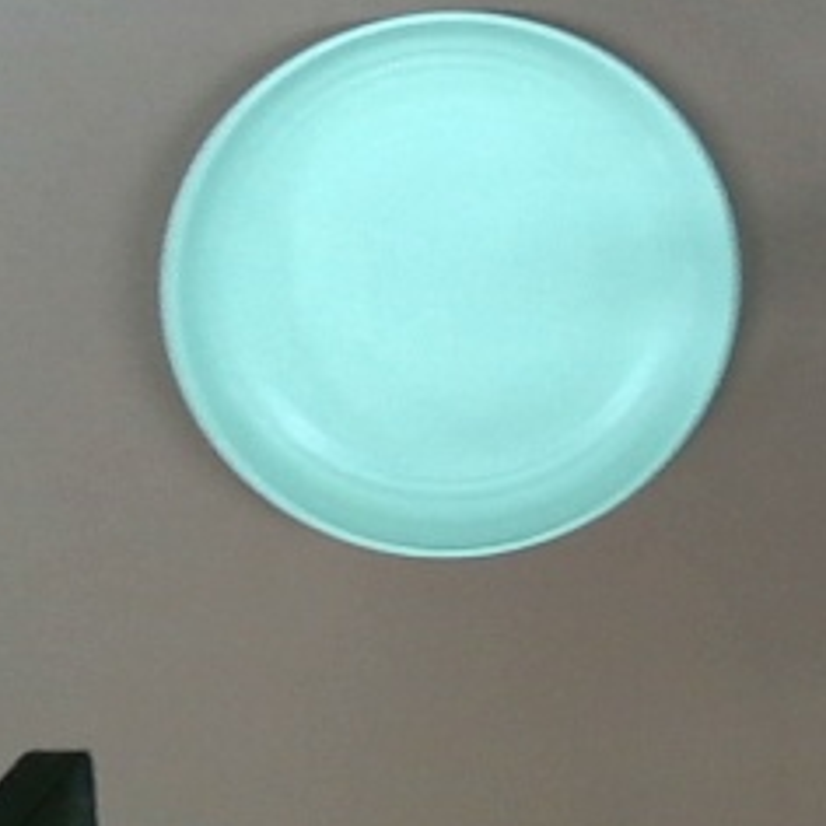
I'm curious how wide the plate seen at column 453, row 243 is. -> Maybe 20.1 centimetres.
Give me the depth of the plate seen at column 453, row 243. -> Somewhere near 49.3 centimetres.
